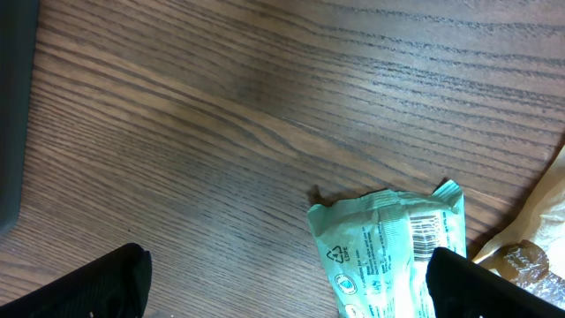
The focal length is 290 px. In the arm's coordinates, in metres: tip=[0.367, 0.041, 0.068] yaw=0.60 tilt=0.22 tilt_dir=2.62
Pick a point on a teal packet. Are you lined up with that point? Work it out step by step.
Teal packet: at (380, 232)
Spot straight below the gripper: (294, 185)
Error right in the picture ≈ 0.046 m
Error up in the picture ≈ -0.017 m
Picture right, in the arm's axes = (cos(yaw), sin(yaw)) = (cos(0.60), sin(0.60)) = (0.825, 0.565)
Picture up, in the arm's axes = (-sin(yaw), cos(yaw)) = (-0.565, 0.825)
Move = error right × picture right + error up × picture up = 0.046 × (0.825, 0.565) + (-0.017) × (-0.565, 0.825) = (0.048, 0.012) m
New position = tip + move = (0.367, 0.041) + (0.048, 0.012) = (0.415, 0.053) m
Length of the move = √(0.048² + 0.012²) = 0.049 m
Lined up (within 0.02 m)? 0.049 ≥ 0.02, so no
